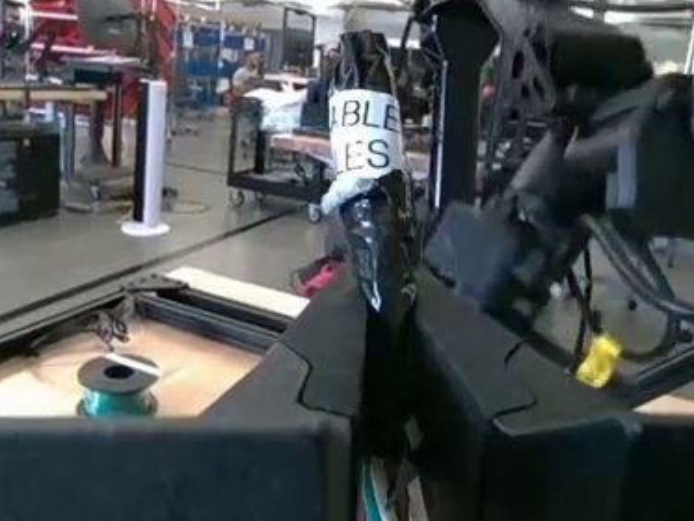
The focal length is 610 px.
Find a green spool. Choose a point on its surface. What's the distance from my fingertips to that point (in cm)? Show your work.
Where the fingertips would meet: pixel (385, 295), depth ≈ 11.0 cm
Green spool: pixel (116, 378), depth ≈ 52.3 cm
Forward = object depth − fingertip depth = 52.3 − 11.0 = 41.3 cm
Right of the fingertips ≈ -19.5 cm
Down from the fingertips ≈ 14.5 cm
Straight-line distance = √(forward² + right² + down²) = √(41.3² + (-19.5)² + 14.5²) = 47.9 cm
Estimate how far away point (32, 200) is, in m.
3.384
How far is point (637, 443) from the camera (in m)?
0.035
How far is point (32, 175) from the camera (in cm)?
336.6
